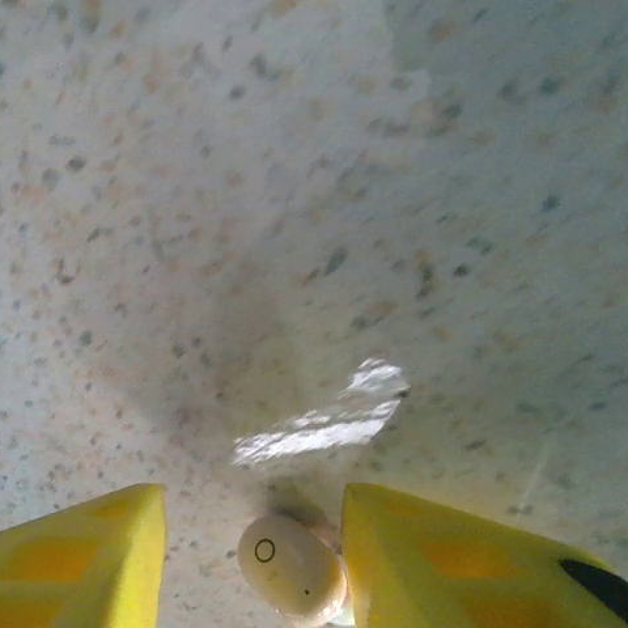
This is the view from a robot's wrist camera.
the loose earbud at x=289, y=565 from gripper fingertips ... 0.5 in
